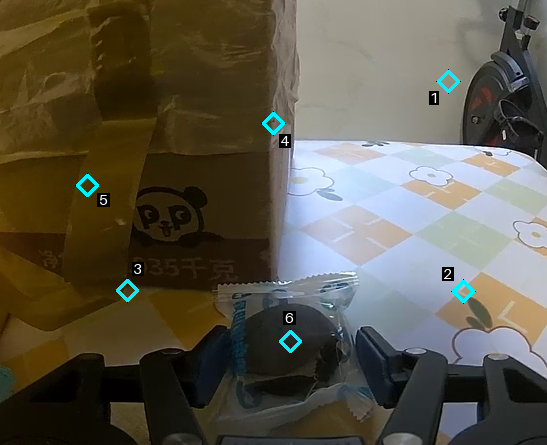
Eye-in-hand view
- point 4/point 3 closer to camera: point 4
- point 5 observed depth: 14.3 cm
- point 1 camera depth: 141.6 cm
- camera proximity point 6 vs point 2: point 6
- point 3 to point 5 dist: 8.9 cm
